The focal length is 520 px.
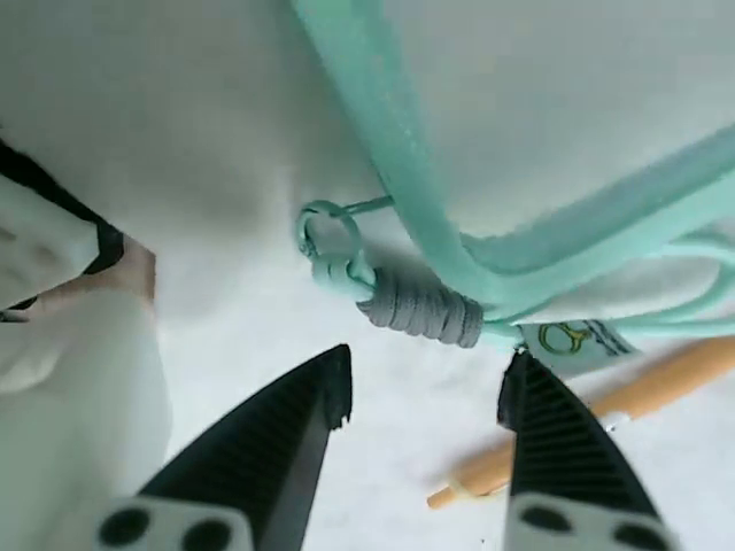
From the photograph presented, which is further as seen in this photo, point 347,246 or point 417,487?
point 417,487

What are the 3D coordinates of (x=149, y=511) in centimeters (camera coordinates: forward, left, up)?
(7.4, 3.3, -3.4)

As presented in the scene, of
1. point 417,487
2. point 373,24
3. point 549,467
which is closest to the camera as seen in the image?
point 549,467

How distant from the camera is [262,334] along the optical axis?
0.161 m

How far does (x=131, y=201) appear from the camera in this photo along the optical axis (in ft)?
0.456

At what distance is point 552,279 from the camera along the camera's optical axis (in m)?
0.167

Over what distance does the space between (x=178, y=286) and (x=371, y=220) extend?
0.194 feet

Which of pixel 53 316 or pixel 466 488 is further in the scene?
pixel 466 488

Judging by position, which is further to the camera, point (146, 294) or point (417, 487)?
point (417, 487)

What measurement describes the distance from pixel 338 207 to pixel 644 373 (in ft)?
0.438

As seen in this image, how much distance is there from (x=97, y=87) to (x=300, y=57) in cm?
5.0

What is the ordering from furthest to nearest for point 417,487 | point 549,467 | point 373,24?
point 417,487 → point 373,24 → point 549,467

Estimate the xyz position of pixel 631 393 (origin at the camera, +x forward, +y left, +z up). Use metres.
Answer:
(0.194, -0.094, -0.044)

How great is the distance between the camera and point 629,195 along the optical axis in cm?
16.4

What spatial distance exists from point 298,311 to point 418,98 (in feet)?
0.236

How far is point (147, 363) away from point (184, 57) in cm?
8.4

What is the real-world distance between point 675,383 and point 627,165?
8.7 cm

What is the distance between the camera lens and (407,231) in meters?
0.154

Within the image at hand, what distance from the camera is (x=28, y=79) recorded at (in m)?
0.124

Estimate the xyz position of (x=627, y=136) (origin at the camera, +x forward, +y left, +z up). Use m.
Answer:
(0.157, -0.075, 0.042)

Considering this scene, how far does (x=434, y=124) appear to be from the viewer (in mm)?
146

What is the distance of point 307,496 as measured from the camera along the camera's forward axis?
0.339 ft

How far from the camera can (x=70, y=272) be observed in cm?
13.6
